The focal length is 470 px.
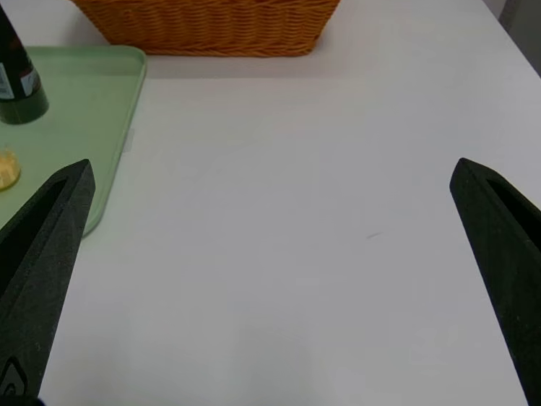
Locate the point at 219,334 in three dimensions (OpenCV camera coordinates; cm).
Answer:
(-3.2, 8.1, 28.6)

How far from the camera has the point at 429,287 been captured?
1.039 ft

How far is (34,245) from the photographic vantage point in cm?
8.5

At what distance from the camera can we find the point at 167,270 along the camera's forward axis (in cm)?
31.5

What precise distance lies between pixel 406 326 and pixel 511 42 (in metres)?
0.400

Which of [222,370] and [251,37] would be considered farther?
[251,37]

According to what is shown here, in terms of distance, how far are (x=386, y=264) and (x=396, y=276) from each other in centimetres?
1.0

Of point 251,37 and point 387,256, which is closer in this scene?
point 387,256

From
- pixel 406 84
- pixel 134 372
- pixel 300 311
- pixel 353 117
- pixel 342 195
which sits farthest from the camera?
pixel 406 84

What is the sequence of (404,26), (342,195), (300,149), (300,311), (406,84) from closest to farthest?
(300,311) → (342,195) → (300,149) → (406,84) → (404,26)

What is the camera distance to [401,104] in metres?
0.455

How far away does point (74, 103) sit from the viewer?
1.431 ft

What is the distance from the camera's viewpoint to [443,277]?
32.3 centimetres

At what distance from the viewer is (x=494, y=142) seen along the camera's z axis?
1.384 feet

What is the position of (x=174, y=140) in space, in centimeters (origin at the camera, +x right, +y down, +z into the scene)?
(-8.6, -5.5, 40.8)

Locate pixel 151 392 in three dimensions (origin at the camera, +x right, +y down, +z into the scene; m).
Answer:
(-0.067, 0.107, 0.260)

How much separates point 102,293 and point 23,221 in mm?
227

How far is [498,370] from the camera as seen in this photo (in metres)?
0.280

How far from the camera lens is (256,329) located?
0.290 metres

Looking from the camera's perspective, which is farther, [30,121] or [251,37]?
[251,37]

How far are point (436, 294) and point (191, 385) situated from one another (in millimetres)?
166

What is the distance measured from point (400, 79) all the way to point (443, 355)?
294 mm

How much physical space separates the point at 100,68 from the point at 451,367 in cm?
41.8
